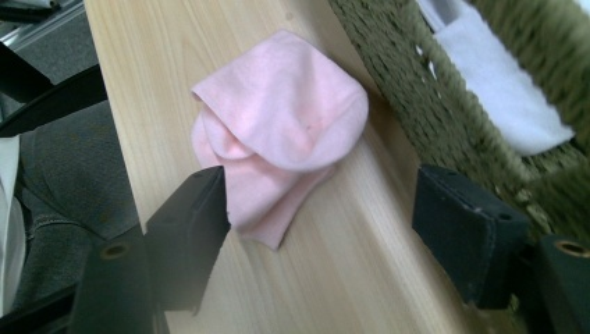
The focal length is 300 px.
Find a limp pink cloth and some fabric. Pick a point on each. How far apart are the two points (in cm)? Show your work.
Limp pink cloth: pixel (281, 121), depth ≈ 16.1 cm
Fabric: pixel (523, 116), depth ≈ 15.2 cm
Difference across the image ≈ 12.3 cm
Depth difference = 16.1 - 15.2 = 0.9 cm
Total distance = √(difference across the image² + depth difference²) = √(12.3² + 0.9²) = 12.3 cm
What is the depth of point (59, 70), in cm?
115.4
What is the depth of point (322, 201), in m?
0.183
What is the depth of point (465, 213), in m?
0.074
